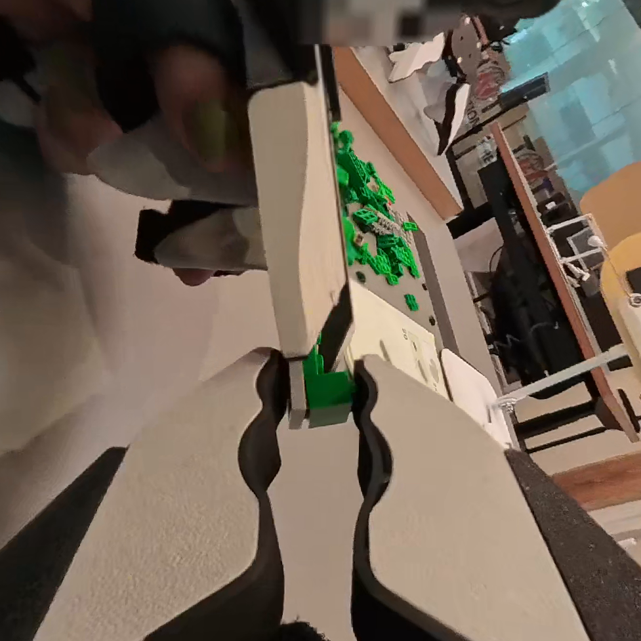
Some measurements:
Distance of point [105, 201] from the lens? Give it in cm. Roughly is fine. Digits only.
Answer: 22
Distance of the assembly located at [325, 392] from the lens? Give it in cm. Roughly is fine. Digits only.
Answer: 12
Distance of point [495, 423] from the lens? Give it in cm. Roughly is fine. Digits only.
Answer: 55
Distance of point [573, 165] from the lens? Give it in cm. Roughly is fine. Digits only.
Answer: 466
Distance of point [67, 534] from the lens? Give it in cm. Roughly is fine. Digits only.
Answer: 7
